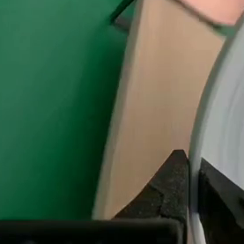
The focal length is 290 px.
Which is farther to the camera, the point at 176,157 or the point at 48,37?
the point at 48,37

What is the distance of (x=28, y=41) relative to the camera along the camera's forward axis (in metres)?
0.190

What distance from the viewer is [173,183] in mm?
75

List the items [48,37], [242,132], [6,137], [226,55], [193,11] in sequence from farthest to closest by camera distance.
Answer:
[193,11]
[48,37]
[6,137]
[242,132]
[226,55]

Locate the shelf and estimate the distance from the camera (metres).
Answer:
(149,119), 0.170 metres

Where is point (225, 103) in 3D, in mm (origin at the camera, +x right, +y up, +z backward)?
(41, 7, -107)

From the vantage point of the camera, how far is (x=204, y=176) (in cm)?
8.0

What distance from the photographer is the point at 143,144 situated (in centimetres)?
16.3

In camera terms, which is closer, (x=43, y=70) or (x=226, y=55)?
(x=226, y=55)

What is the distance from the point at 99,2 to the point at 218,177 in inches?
7.62

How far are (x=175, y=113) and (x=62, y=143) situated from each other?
0.243 ft

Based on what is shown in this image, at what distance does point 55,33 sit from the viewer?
203mm

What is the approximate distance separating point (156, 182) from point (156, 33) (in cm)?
13.8

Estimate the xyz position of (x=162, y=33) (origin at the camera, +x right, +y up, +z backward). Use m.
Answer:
(0.028, 0.061, -0.193)

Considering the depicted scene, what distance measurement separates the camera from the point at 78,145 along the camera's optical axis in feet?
0.628

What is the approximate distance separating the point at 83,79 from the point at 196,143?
129 mm

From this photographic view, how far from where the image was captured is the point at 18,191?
0.166m

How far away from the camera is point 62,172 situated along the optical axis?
0.181m
